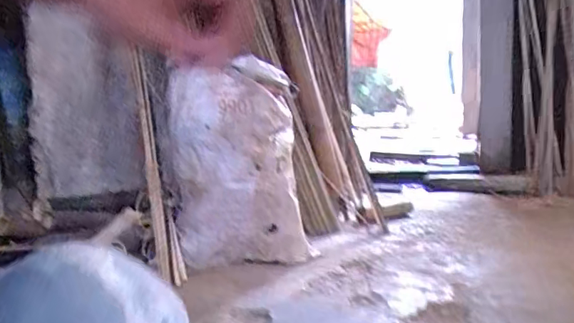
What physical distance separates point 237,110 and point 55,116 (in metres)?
0.99

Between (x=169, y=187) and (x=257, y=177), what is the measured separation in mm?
388

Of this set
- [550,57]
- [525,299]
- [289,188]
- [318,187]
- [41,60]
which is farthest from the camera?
[318,187]

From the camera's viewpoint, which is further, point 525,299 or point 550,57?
point 550,57

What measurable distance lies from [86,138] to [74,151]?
95 millimetres

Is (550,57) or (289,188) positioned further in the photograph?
(550,57)

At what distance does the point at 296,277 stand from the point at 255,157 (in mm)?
415

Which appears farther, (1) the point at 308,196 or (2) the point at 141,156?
(1) the point at 308,196

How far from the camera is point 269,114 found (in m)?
1.91

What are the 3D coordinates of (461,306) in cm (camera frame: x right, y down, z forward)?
(45.1, 37.6, 131.4)

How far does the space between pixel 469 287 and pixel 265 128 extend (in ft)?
2.79

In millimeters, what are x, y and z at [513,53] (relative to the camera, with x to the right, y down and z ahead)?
(1156, -555, 2600)

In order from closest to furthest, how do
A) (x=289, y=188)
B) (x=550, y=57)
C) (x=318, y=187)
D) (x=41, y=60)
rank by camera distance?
(x=289, y=188)
(x=41, y=60)
(x=550, y=57)
(x=318, y=187)

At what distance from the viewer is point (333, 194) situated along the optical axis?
287.9cm

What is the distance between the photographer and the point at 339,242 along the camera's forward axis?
6.896 ft

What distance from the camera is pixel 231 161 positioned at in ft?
5.68

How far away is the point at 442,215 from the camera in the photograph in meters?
2.30

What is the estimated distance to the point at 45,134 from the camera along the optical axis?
2.23m

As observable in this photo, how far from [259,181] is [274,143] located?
19.1cm

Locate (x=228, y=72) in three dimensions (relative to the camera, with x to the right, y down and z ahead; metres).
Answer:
(-0.202, -0.309, 1.745)

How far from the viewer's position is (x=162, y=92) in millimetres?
1905

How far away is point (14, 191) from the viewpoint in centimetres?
226.4

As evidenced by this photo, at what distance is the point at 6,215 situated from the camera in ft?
6.03
